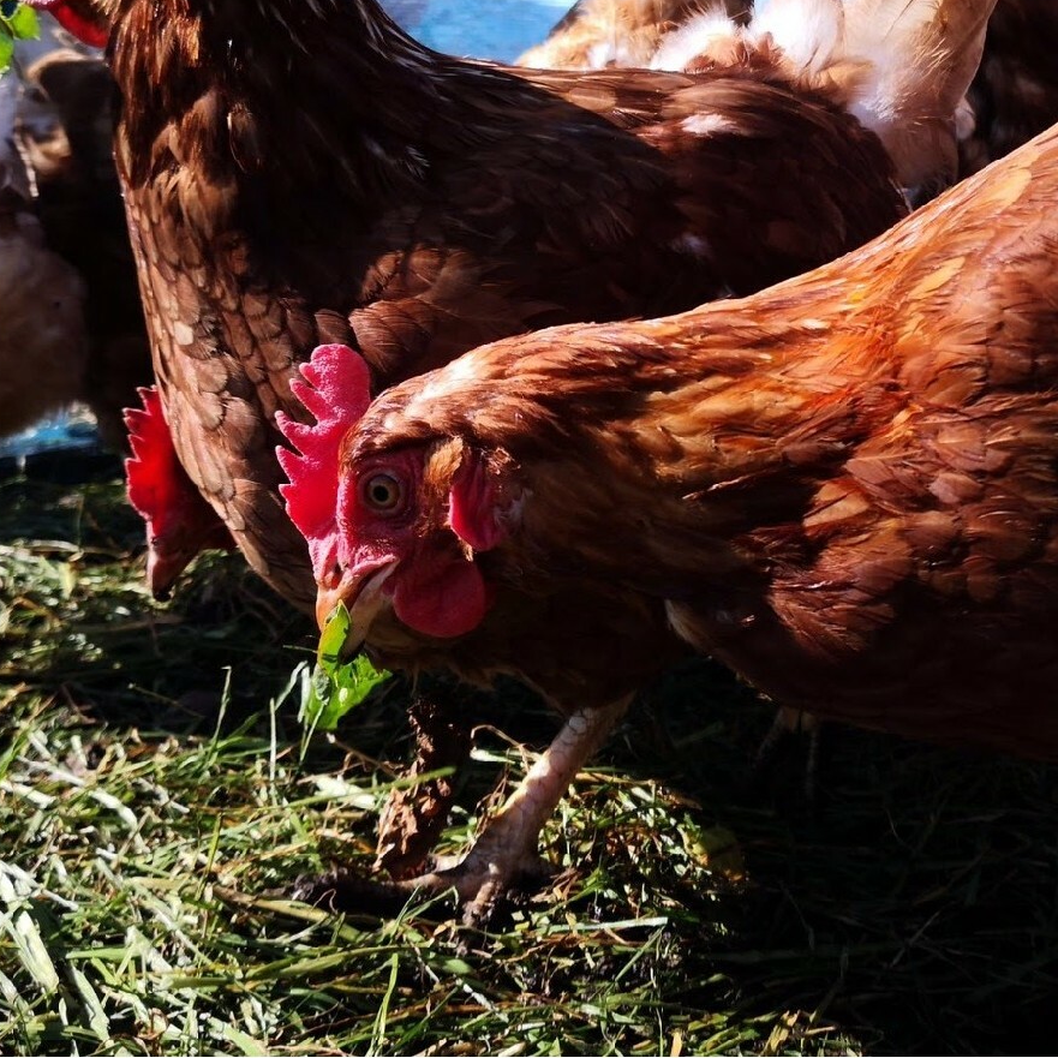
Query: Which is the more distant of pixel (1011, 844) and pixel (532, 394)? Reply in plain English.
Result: Pixel (1011, 844) is the farther one.
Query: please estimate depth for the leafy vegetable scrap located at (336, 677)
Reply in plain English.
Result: Roughly 48.3 cm from the viewpoint.
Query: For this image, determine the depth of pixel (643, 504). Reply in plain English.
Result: Roughly 44.1 cm.
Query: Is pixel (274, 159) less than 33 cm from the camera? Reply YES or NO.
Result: NO
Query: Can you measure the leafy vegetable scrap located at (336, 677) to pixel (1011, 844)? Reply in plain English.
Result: My estimate is 23.1 cm.
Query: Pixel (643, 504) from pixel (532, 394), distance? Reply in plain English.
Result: That's roughly 4.0 cm.
